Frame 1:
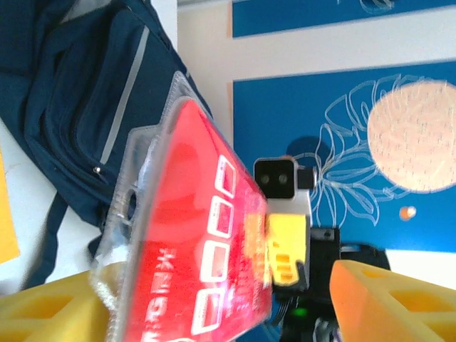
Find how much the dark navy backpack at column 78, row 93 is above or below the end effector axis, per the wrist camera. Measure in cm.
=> 1.1 centimetres up
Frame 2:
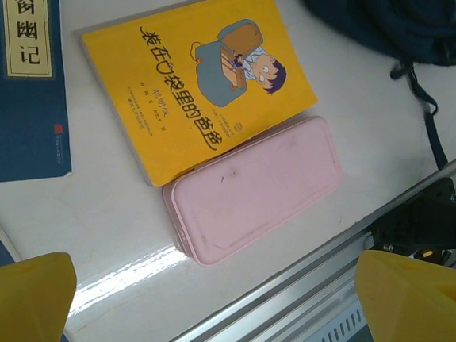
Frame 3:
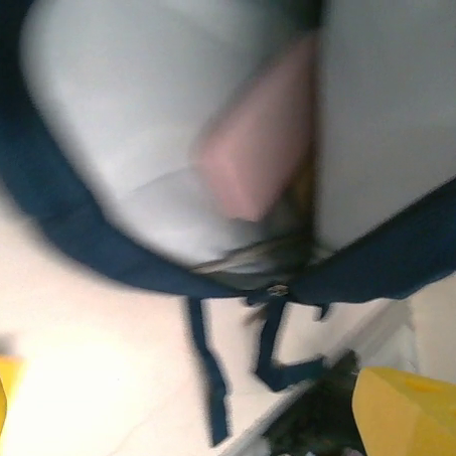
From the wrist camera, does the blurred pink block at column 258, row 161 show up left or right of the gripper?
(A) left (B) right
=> (B) right
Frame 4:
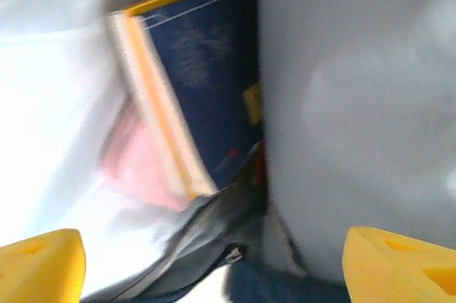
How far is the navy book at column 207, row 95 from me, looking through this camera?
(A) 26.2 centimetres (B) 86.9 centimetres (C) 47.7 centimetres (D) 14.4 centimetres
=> (A) 26.2 centimetres
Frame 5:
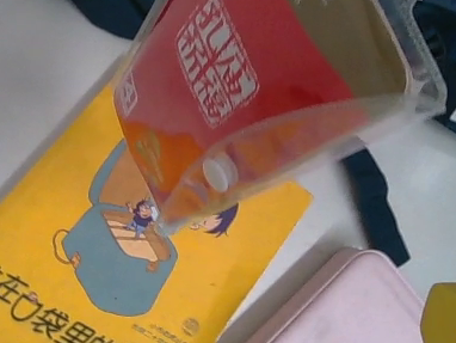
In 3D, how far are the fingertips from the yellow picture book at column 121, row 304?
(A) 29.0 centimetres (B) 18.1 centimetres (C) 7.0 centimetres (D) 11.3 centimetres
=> (B) 18.1 centimetres
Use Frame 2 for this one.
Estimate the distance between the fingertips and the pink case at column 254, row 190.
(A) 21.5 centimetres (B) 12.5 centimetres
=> (A) 21.5 centimetres
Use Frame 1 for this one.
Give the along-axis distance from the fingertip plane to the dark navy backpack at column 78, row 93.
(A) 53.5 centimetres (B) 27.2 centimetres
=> (B) 27.2 centimetres
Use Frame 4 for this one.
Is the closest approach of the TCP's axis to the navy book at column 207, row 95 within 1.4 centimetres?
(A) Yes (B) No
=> (B) No
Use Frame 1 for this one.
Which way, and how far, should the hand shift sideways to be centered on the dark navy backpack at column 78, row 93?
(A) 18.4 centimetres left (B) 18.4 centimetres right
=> (A) 18.4 centimetres left
